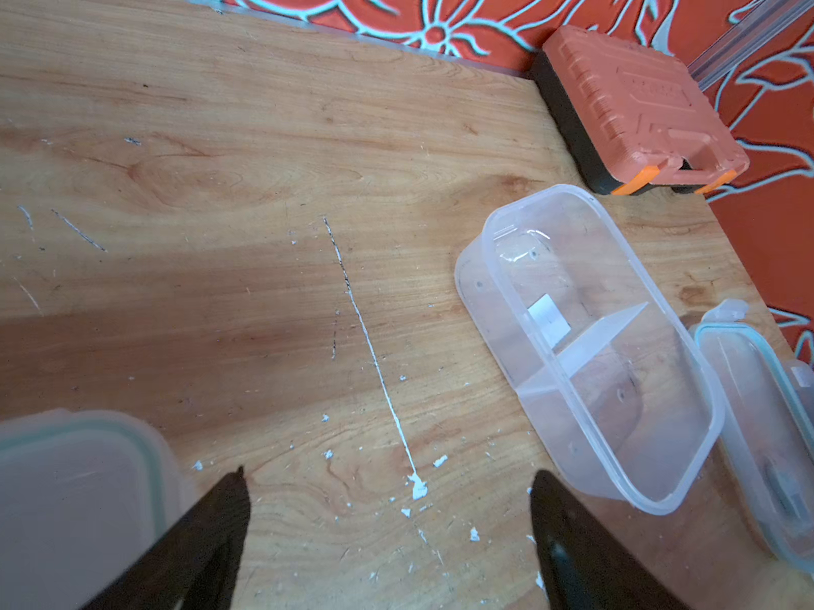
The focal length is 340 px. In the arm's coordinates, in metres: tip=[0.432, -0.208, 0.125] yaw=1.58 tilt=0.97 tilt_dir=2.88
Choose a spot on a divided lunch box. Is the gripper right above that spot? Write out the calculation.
Divided lunch box: at (611, 377)
Spot straight below the gripper: (313, 481)
Error right in the picture ≈ 0.251 m
Error up in the picture ≈ 0.072 m
Picture right, in the arm's axes = (cos(yaw), sin(yaw)) = (cos(1.58), sin(1.58)) = (-0.009, 1.000)
Picture up, in the arm's axes = (-sin(yaw), cos(yaw)) = (-1.000, -0.009)
Move = error right × picture right + error up × picture up = 0.251 × (-0.009, 1.000) + 0.072 × (-1.000, -0.009) = (-0.074, 0.250) m
New position = tip + move = (0.432, -0.208) + (-0.074, 0.250) = (0.358, 0.042) m
Length of the move = √((-0.074)² + 0.250²) = 0.261 m
Lined up (within 0.02 m)? 0.261 ≥ 0.02, so no
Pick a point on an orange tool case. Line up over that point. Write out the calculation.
Orange tool case: at (645, 134)
Spot straight below the gripper: (313, 481)
Error right in the picture ≈ 0.310 m
Error up in the picture ≈ 0.303 m
Picture right, in the arm's axes = (cos(yaw), sin(yaw)) = (cos(1.58), sin(1.58)) = (-0.009, 1.000)
Picture up, in the arm's axes = (-sin(yaw), cos(yaw)) = (-1.000, -0.009)
Move = error right × picture right + error up × picture up = 0.310 × (-0.009, 1.000) + 0.303 × (-1.000, -0.009) = (-0.306, 0.307) m
New position = tip + move = (0.432, -0.208) + (-0.306, 0.307) = (0.126, 0.099) m
Length of the move = √((-0.306)² + 0.307²) = 0.433 m
Lined up before moving (within 0.02 m)? 0.433 ≥ 0.02, so no
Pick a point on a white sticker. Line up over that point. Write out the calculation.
White sticker: at (544, 310)
Spot straight below the gripper: (313, 481)
Error right in the picture ≈ 0.187 m
Error up in the picture ≈ 0.121 m
Picture right, in the arm's axes = (cos(yaw), sin(yaw)) = (cos(1.58), sin(1.58)) = (-0.009, 1.000)
Picture up, in the arm's axes = (-sin(yaw), cos(yaw)) = (-1.000, -0.009)
Move = error right × picture right + error up × picture up = 0.187 × (-0.009, 1.000) + 0.121 × (-1.000, -0.009) = (-0.123, 0.186) m
New position = tip + move = (0.432, -0.208) + (-0.123, 0.186) = (0.309, -0.022) m
Length of the move = √((-0.123)² + 0.186²) = 0.223 m
Lined up before moving (within 0.02 m)? 0.223 ≥ 0.02, so no
